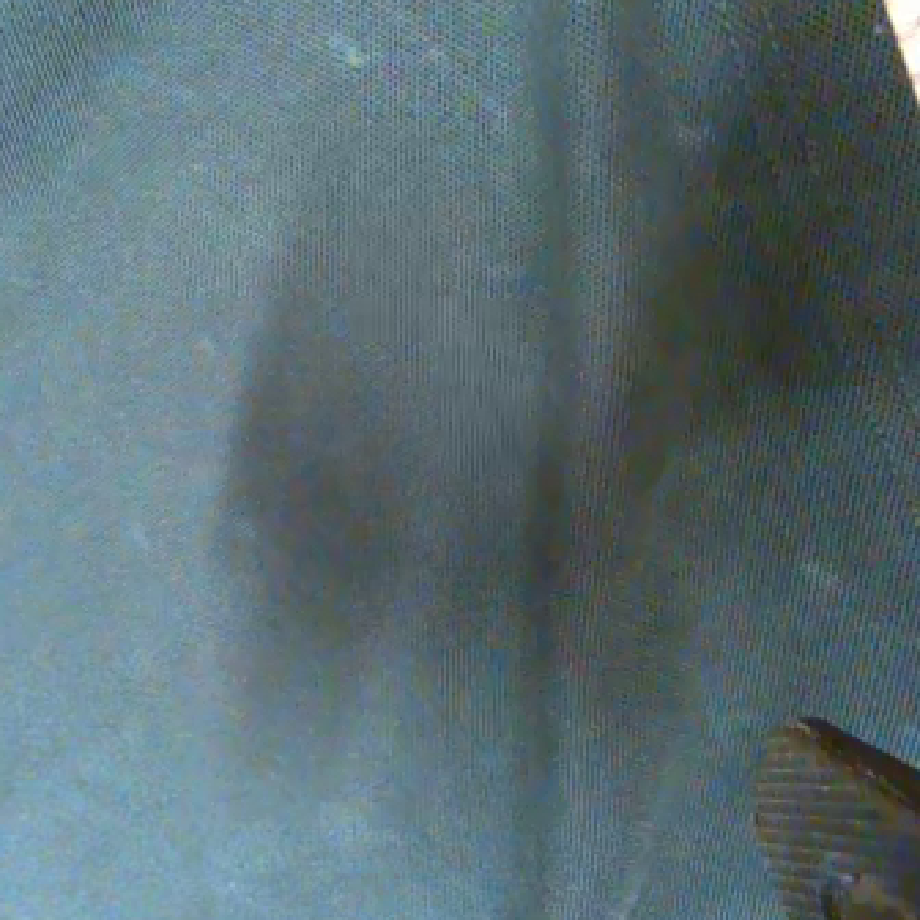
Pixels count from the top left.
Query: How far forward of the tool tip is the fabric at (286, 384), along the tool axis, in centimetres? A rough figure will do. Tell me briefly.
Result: Something like 7 centimetres.
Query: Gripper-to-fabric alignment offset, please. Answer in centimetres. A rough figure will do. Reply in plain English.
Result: 1 centimetre left and 2 centimetres up in the end effector's frame.
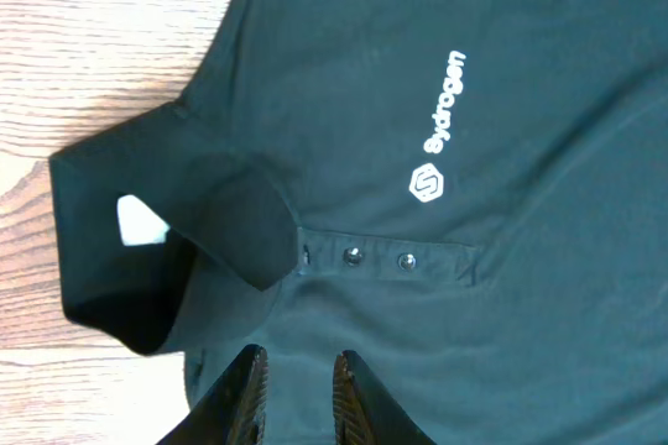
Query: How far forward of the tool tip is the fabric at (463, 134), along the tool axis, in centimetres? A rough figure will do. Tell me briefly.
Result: Something like 20 centimetres.
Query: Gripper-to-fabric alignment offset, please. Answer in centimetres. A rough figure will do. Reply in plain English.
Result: 11 centimetres right and 1 centimetre up in the end effector's frame.
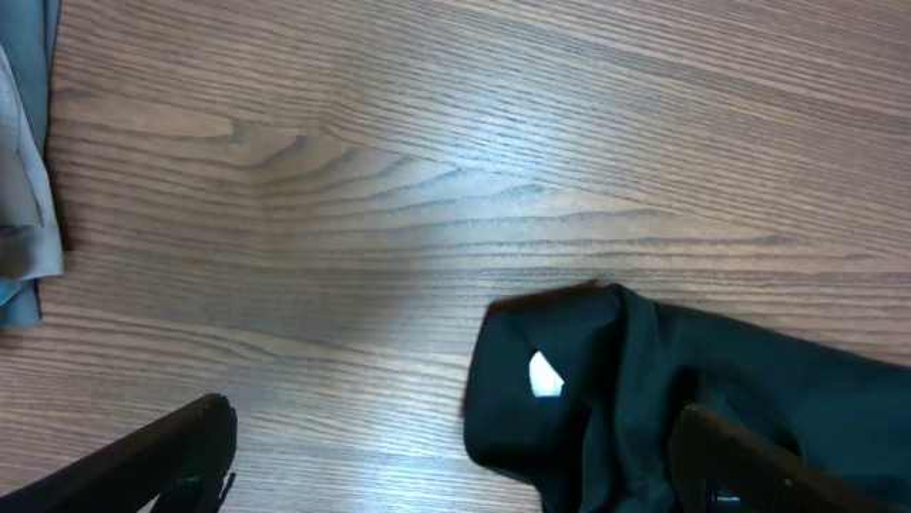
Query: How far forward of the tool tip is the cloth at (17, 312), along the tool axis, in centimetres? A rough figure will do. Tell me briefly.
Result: Something like 15 centimetres.
